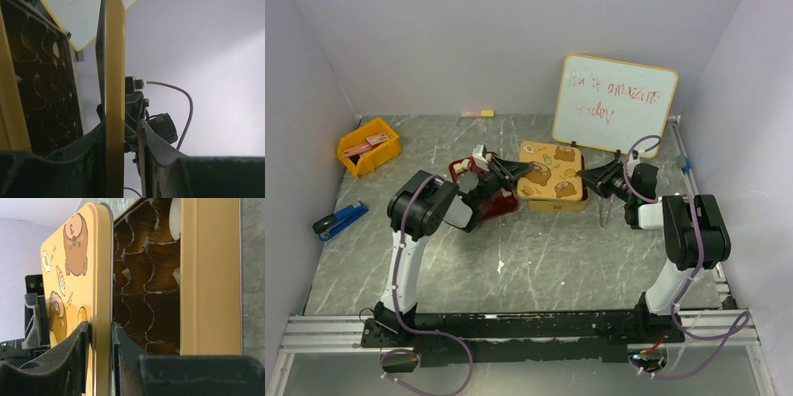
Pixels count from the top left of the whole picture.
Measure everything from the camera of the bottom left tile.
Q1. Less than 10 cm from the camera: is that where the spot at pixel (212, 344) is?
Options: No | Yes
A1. No

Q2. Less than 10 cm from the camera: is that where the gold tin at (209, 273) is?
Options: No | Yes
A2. No

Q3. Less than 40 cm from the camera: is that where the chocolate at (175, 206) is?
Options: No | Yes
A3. Yes

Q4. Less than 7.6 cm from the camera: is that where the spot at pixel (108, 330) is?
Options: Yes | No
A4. No

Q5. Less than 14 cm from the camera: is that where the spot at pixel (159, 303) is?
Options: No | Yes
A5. No

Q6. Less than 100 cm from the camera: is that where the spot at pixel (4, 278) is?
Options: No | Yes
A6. Yes

